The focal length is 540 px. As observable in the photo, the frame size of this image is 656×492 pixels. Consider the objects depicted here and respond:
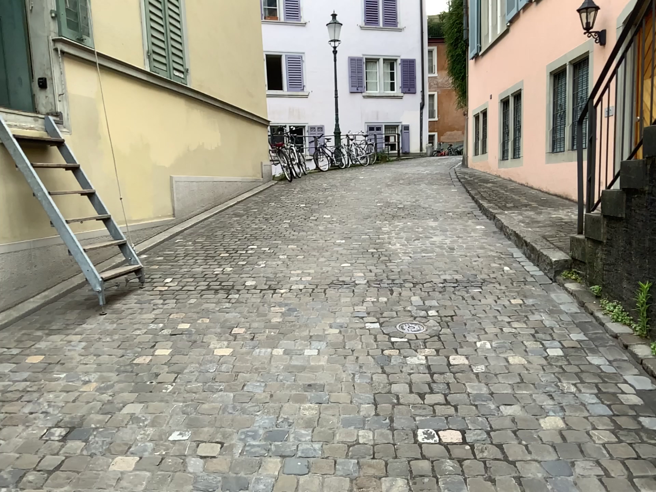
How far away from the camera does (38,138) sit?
428 cm

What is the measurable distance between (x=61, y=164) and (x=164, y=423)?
264 cm

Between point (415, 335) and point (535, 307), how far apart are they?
3.26 feet

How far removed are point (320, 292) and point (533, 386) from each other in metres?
1.86

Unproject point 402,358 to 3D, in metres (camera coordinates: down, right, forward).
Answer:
(0.64, 0.45, 3.07)

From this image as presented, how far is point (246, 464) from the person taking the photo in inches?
86.4

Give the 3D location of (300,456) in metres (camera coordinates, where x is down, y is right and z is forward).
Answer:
(0.87, -0.09, 2.24)

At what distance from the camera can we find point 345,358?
308 cm

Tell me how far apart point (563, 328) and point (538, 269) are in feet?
4.10

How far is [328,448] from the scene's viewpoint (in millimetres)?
2287

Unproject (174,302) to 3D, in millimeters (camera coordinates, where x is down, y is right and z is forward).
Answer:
(421, -1111, 4062)

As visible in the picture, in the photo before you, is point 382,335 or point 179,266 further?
point 179,266

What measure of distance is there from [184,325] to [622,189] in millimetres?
2864

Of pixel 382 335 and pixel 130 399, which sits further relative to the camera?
pixel 382 335

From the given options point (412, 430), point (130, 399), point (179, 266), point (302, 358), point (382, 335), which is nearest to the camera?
point (412, 430)

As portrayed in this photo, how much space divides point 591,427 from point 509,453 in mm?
456

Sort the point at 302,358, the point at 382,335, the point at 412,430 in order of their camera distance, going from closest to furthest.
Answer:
the point at 412,430 < the point at 302,358 < the point at 382,335

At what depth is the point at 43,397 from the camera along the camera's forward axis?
2713 mm

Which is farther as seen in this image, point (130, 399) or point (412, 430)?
point (130, 399)

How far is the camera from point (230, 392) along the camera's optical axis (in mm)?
2748

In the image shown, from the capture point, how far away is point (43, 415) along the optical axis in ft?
8.36

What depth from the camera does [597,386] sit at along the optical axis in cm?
272

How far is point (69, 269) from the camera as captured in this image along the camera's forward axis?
4355mm
